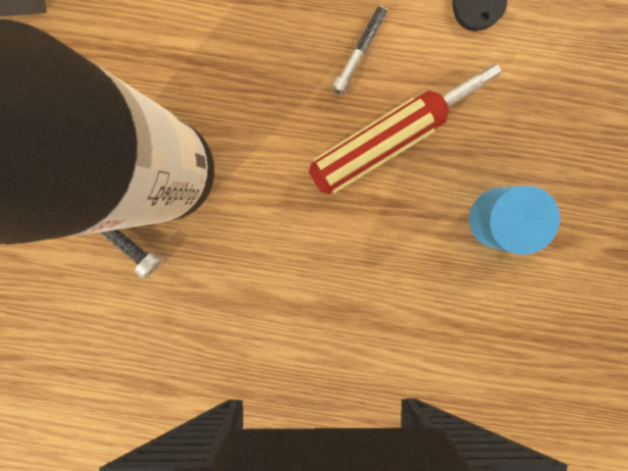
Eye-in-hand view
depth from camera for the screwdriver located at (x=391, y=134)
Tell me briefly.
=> It's 17.8 centimetres away.
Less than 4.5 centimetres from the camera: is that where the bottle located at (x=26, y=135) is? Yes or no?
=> No.
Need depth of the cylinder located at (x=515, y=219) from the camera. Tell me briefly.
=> About 17.8 centimetres from the camera.
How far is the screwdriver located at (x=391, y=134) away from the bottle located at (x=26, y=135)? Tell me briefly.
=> Around 14.3 centimetres.
